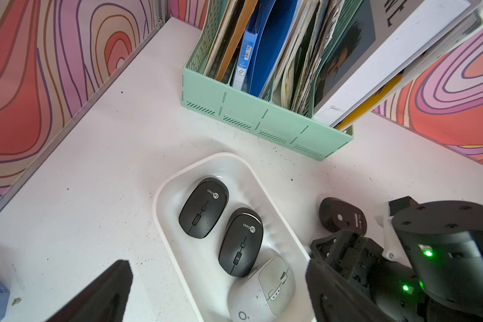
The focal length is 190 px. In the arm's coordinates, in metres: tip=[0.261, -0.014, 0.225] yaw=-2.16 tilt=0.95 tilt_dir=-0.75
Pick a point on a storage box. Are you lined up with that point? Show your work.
Storage box: at (221, 155)
Spot straight below the gripper: (187, 268)
Gap right in the picture: about 0.041 m
Gap up in the picture: about 0.155 m
Picture right, in the arm's axes = (cos(yaw), sin(yaw)) = (cos(-2.16), sin(-2.16)) = (-0.556, -0.831)
Picture up, in the arm's axes = (-sin(yaw), cos(yaw)) = (0.831, -0.556)
Move = gap right * picture right + gap up * picture up = 0.041 * (-0.556, -0.831) + 0.155 * (0.831, -0.556) = (0.106, -0.120) m
Goal = tip + move = (0.261, -0.014) + (0.106, -0.120) = (0.367, -0.134) m
Length of the move = sqrt(0.106^2 + (-0.120)^2) = 0.160 m
Lined up (within 0.02 m)? 0.160 >= 0.02, so no
